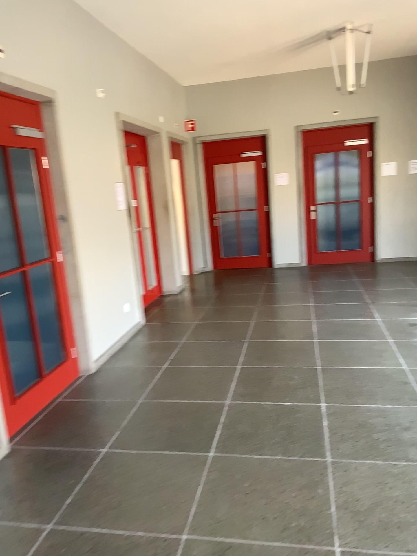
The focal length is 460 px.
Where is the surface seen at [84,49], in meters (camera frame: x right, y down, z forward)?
(-1.23, -2.22, 4.62)

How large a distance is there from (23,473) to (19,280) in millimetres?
1375

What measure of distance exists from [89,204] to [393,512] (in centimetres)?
364

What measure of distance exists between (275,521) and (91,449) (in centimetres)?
129

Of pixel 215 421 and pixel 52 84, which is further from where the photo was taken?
pixel 52 84

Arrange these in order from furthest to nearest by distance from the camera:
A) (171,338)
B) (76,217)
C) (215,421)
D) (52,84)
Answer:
(171,338) → (76,217) → (52,84) → (215,421)

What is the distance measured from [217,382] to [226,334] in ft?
4.00

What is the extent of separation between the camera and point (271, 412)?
127 inches

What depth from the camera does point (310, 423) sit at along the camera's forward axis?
3045 mm

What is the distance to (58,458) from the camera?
2854 mm

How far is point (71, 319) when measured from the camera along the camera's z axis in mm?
4113

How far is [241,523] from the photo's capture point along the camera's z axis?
2.20 meters

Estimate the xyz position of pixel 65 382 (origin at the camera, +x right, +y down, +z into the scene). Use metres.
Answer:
(-1.22, 0.95, 3.96)

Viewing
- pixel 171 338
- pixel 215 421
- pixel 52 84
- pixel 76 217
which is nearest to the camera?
pixel 215 421

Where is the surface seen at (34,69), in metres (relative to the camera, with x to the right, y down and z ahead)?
(-1.39, -1.62, 3.70)

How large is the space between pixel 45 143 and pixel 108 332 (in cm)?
203

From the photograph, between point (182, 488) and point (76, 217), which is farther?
point (76, 217)

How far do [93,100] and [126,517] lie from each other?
155 inches

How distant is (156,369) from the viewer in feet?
13.7

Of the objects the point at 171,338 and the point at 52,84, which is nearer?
the point at 52,84

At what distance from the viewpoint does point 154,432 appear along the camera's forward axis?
3072 mm

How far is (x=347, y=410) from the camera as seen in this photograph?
3.18 metres

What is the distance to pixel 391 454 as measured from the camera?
8.72 ft
